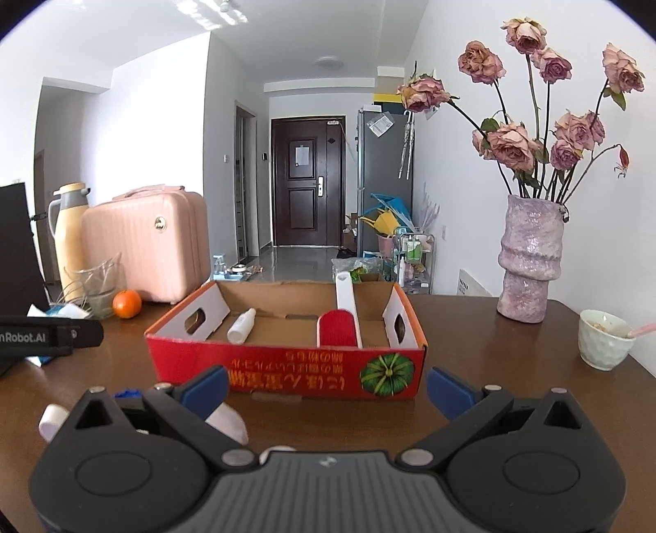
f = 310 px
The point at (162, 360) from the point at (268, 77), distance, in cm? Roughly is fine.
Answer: About 463 centimeters apart.
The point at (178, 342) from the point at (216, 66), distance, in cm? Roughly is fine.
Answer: About 328 centimeters apart.
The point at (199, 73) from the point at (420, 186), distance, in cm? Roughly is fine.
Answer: About 238 centimeters apart.
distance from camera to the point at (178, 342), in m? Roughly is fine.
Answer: I'd estimate 0.31 meters.
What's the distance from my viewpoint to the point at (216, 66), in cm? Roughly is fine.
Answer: Around 231 centimeters.
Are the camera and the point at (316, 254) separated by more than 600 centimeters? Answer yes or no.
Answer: No
